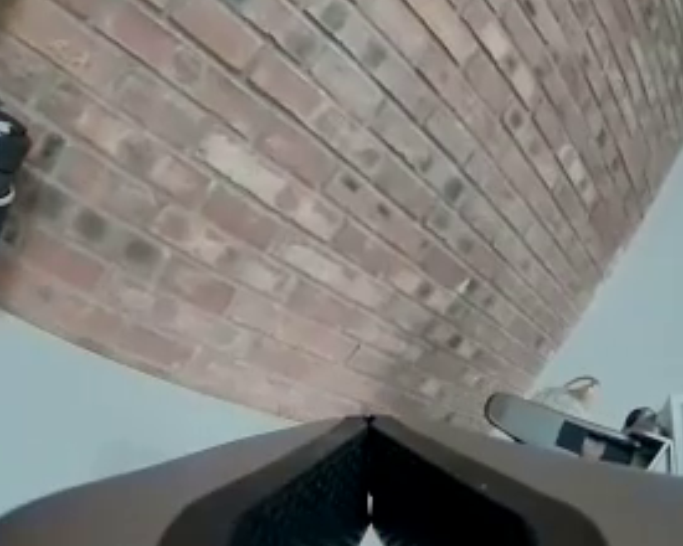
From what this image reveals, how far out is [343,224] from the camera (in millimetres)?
572

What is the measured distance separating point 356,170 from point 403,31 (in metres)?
0.22

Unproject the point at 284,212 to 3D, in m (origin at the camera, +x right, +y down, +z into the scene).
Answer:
(-0.082, -0.086, 0.528)

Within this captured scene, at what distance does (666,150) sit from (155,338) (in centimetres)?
139.1

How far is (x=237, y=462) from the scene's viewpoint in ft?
0.27

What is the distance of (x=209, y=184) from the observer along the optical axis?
0.47m

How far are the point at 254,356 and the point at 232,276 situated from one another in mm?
153

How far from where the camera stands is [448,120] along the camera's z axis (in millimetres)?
560

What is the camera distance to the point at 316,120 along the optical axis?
0.49 meters

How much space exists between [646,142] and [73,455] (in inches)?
53.11

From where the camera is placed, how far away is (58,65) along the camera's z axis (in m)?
0.34

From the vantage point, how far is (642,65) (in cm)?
68.8

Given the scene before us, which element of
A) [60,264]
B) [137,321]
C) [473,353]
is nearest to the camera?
[60,264]

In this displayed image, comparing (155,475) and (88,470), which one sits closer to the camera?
(155,475)

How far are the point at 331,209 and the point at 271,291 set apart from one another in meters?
0.15

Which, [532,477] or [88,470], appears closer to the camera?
[532,477]

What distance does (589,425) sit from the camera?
225 mm

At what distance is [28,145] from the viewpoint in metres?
0.31

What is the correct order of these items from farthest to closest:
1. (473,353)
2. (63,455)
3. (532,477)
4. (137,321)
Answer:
1. (473,353)
2. (137,321)
3. (63,455)
4. (532,477)

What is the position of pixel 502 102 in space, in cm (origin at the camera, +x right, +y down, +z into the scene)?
(28.3, -29.7, 58.4)

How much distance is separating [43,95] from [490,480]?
0.53 meters

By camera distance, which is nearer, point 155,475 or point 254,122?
point 155,475

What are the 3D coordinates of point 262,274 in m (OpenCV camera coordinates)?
(-0.119, 0.003, 0.557)
